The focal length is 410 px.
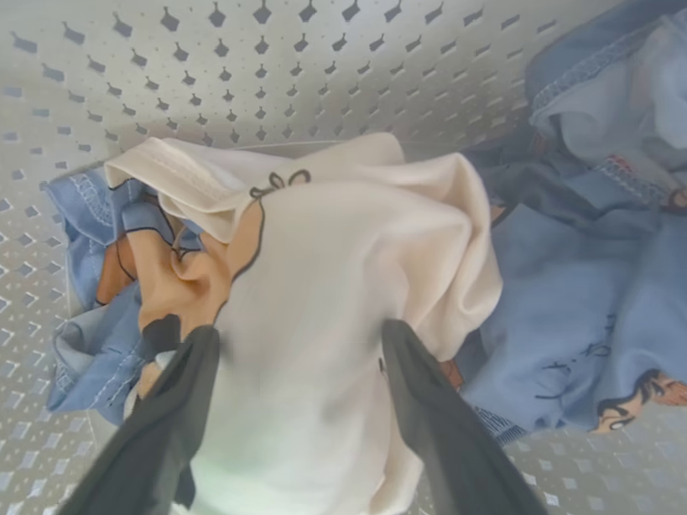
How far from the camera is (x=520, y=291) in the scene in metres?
0.117

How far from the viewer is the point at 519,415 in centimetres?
12.3

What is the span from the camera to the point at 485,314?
4.49 inches

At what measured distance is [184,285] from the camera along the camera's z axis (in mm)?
131

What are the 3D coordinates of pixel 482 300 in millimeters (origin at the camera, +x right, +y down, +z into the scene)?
(36, 11, 112)

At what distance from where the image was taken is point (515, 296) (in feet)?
0.382

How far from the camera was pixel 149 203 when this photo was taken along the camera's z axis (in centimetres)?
14.0

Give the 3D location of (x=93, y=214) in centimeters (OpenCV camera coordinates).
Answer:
(-9.0, -1.6, 14.2)

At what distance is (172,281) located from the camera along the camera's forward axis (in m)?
0.130

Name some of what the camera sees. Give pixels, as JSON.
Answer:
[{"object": "cream garment", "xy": [331, 302]}]

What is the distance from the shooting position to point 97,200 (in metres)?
0.140
